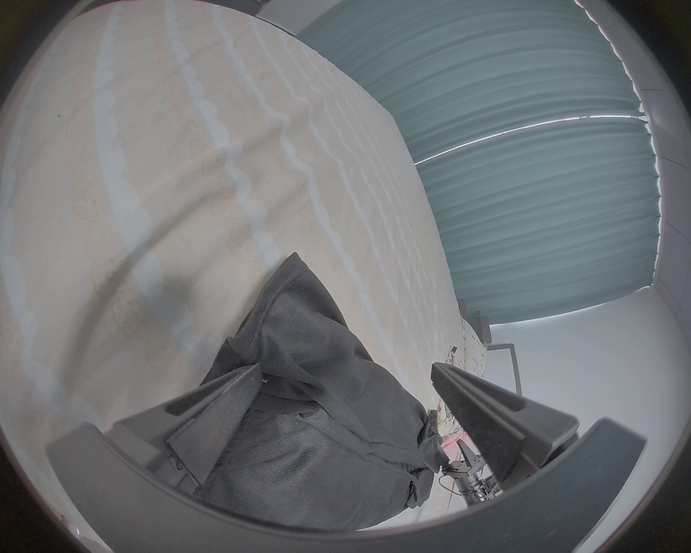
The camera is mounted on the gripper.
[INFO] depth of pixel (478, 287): 1.58 metres
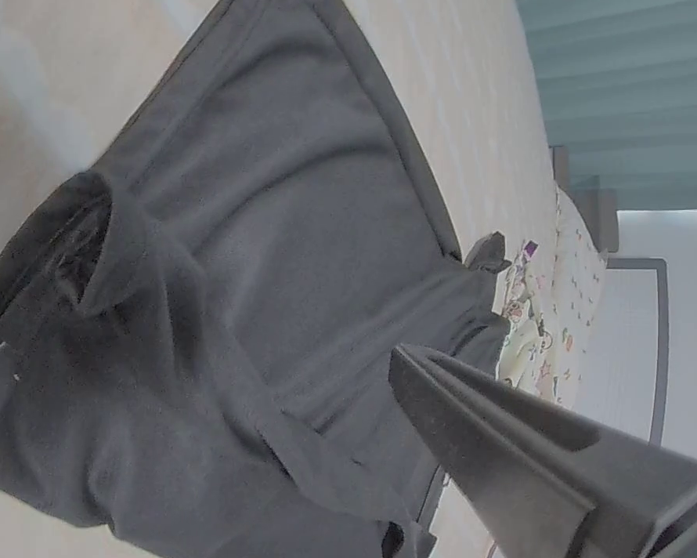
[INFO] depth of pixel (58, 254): 0.11 metres
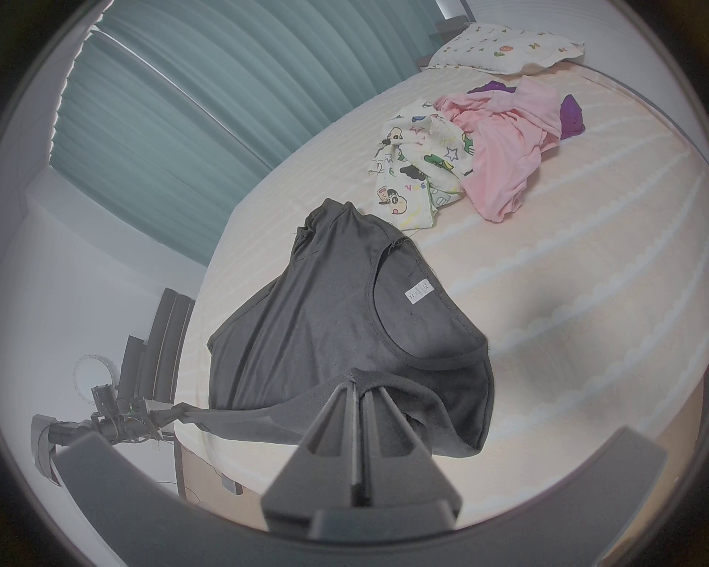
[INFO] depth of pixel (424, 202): 0.24 metres
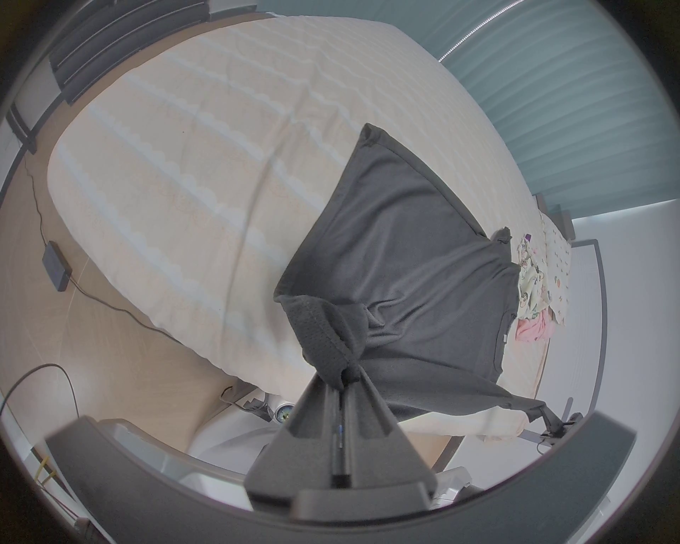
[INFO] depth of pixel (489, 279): 0.35 metres
